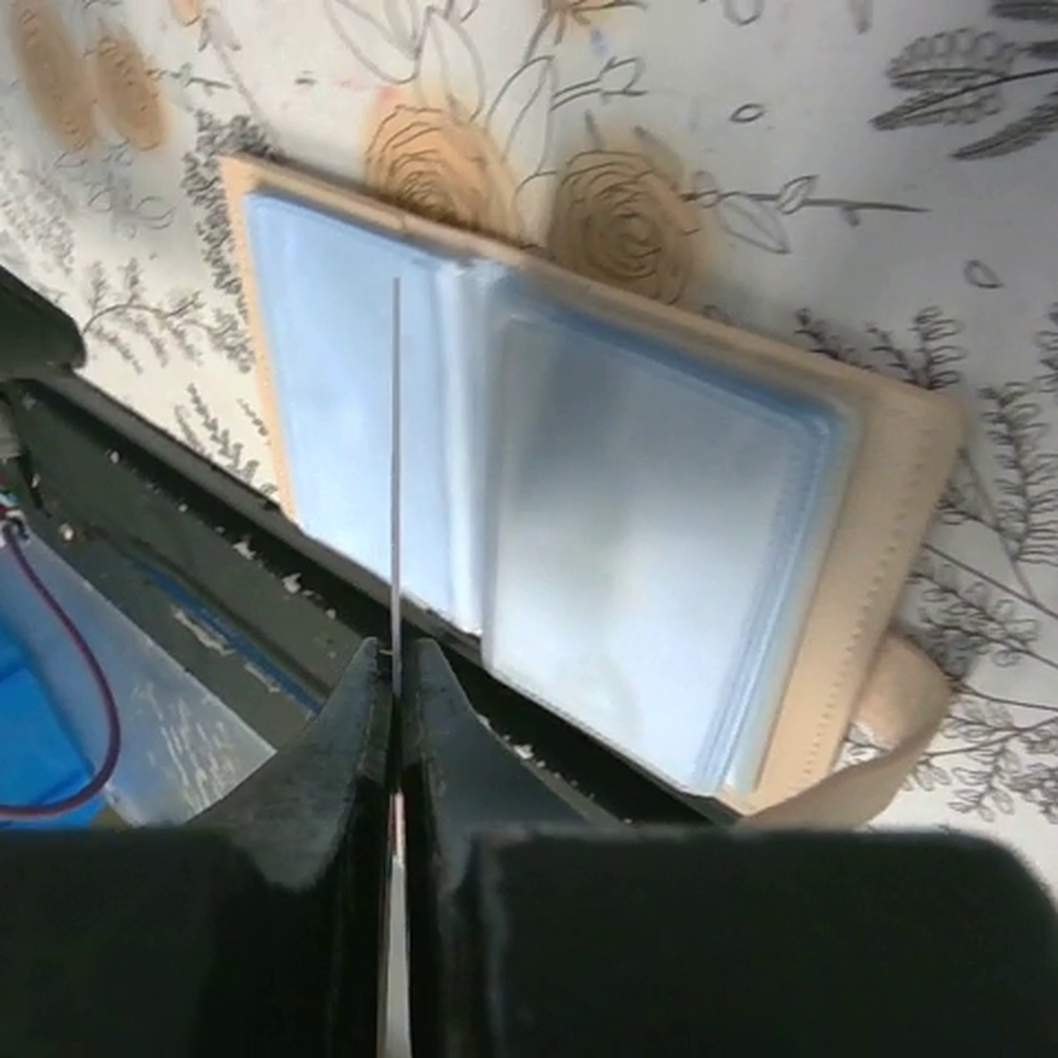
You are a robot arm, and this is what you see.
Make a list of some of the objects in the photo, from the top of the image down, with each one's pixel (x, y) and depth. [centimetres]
1. clear plastic case: [327, 318]; 20.8 cm
2. clear plastic case: [660, 516]; 17.0 cm

